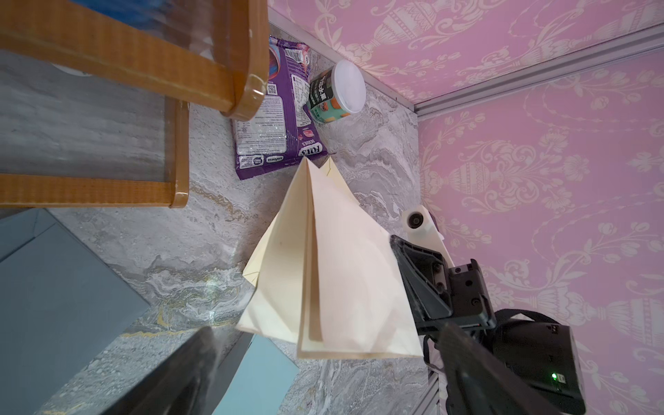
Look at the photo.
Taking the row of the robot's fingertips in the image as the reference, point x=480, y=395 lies below it.
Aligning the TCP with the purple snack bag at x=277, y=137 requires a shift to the left.
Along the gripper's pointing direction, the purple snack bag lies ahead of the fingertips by 226 millimeters.
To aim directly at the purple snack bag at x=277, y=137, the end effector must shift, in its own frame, up.
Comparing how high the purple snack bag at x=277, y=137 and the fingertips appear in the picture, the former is higher.
